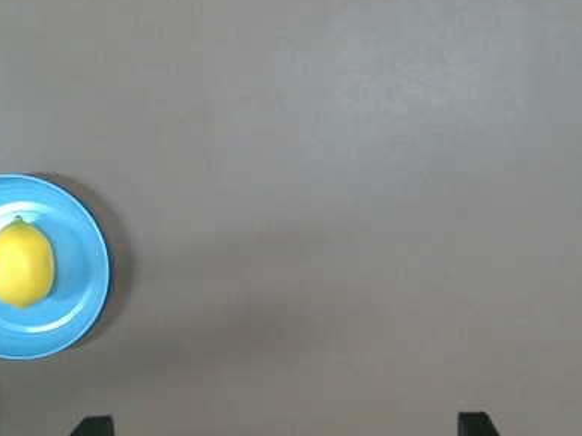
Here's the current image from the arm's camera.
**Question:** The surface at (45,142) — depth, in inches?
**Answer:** about 25.3 inches

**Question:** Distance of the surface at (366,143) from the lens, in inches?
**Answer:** about 24.3 inches

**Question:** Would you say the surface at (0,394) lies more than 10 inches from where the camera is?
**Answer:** yes

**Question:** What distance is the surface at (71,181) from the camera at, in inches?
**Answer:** about 25.4 inches

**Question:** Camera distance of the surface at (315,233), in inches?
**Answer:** about 24.9 inches

